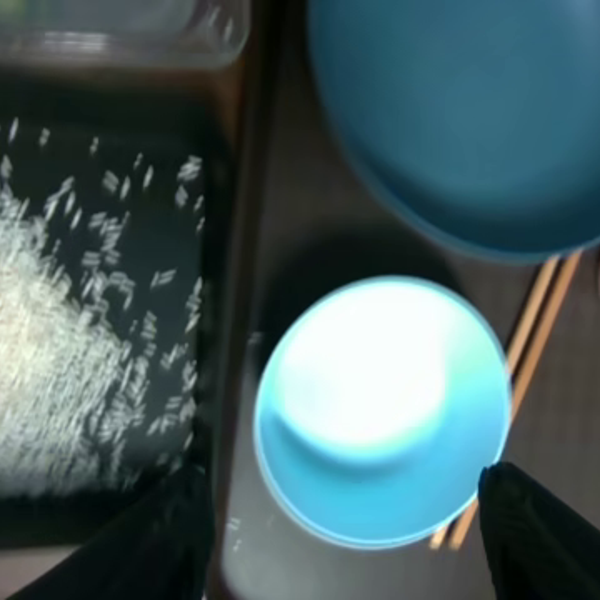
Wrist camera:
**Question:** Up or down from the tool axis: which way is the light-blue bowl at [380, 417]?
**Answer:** down

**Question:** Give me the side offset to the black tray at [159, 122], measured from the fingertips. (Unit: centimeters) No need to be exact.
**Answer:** left 9 centimeters

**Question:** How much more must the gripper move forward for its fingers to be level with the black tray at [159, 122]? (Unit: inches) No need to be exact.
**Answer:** about 8 inches

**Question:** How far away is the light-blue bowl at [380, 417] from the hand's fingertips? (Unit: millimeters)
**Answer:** about 196 millimeters

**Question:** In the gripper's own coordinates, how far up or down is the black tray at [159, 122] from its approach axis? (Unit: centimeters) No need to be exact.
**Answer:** up 4 centimeters

